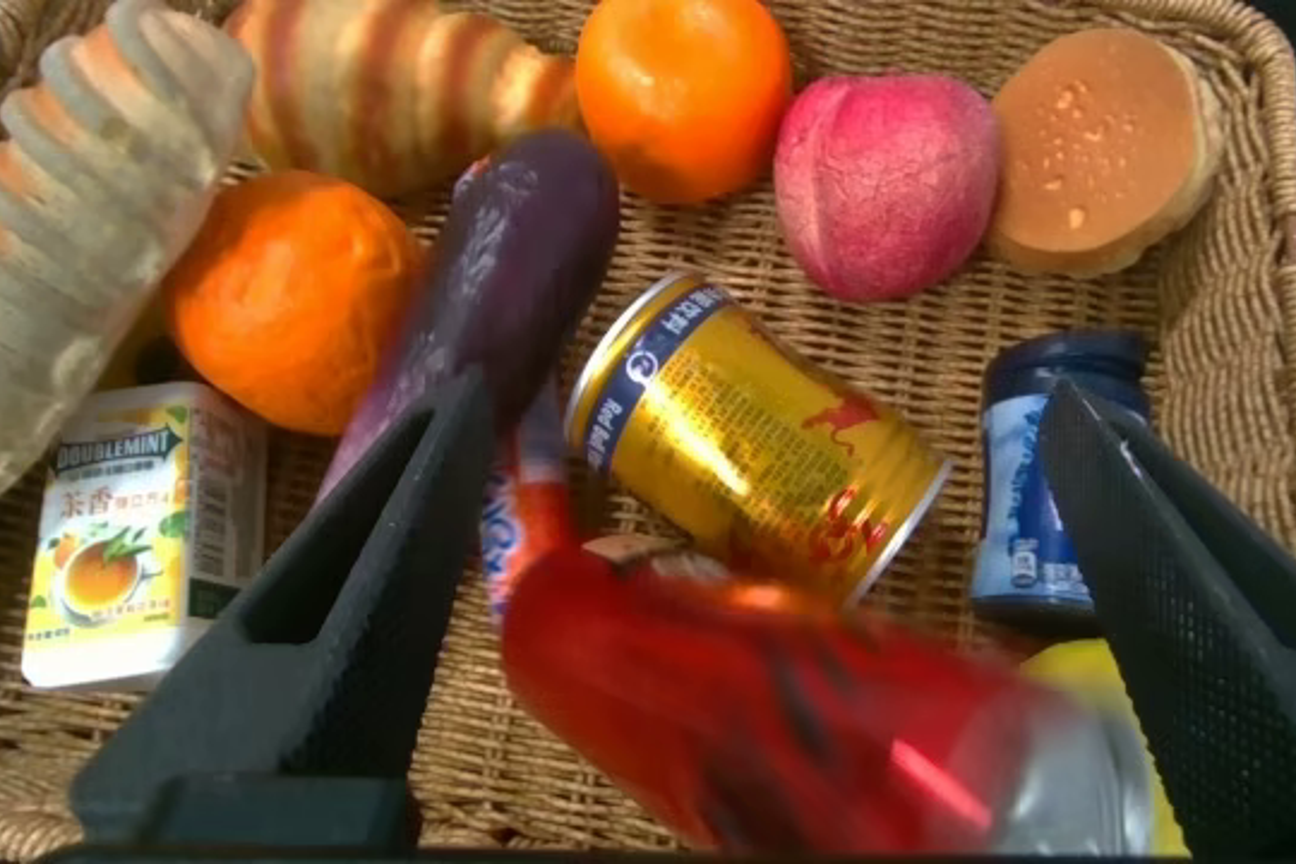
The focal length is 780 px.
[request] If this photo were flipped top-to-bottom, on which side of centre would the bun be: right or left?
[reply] right
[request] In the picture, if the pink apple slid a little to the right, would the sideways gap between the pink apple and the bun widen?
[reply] no
